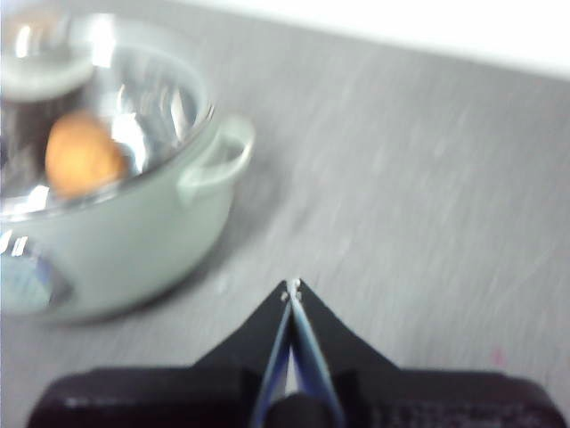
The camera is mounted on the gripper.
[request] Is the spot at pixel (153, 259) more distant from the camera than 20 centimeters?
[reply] yes
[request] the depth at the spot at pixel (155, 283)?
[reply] The depth is 32.3 centimeters.
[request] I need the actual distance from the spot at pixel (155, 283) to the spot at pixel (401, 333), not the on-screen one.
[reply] Roughly 20.5 centimeters in a straight line.
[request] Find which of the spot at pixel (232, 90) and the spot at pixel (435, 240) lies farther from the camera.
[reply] The spot at pixel (232, 90), I'd say.
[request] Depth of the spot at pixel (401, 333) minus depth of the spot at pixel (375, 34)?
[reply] That's about -38.4 centimeters.
